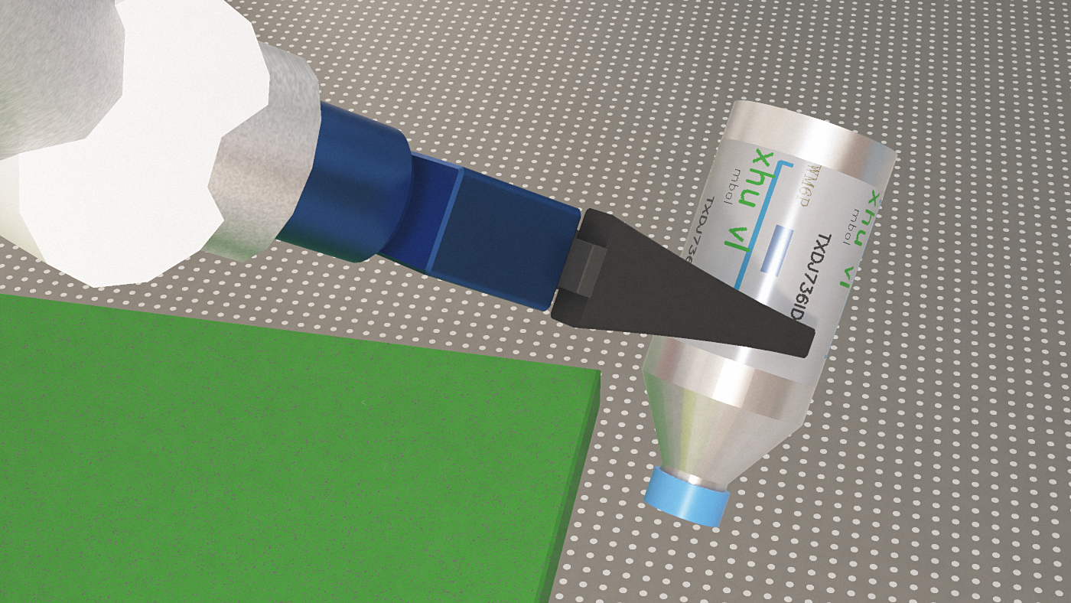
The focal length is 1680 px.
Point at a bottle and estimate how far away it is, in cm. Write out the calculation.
Location: (782, 256)
Endpoints: (679, 516), (819, 119)
Span in the image = √((819 - 679)² + (516 - 119)²) = 421 px
Physical span ≈ 15.2 cm
Distance = focal length · physical span / span in the image = 1680 · 15.2 / 421 = 60.7 cm
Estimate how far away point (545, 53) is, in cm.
281.6
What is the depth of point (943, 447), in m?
2.048
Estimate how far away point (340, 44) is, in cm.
284.6
